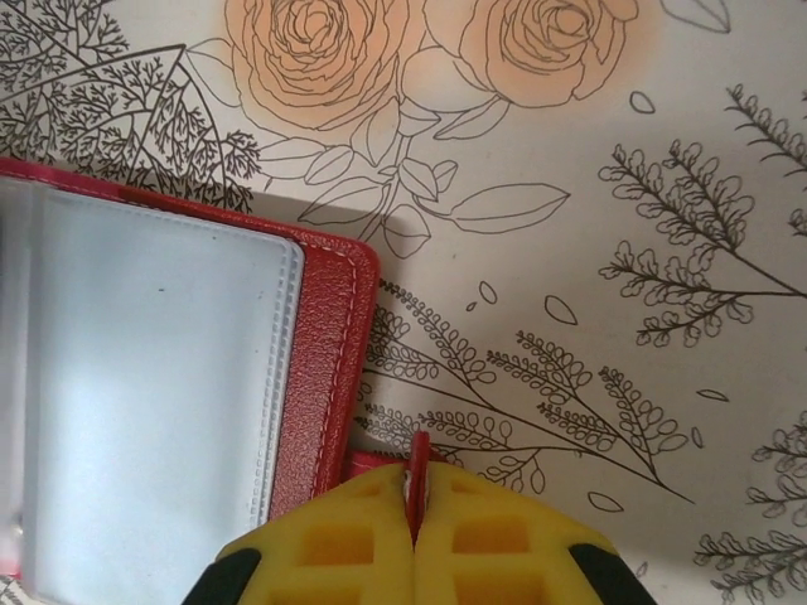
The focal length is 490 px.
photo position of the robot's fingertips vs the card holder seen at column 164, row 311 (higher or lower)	lower
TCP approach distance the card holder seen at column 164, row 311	0.022 m
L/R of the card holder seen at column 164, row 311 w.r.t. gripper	left
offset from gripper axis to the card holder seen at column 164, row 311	left: 0.051 m and up: 0.027 m
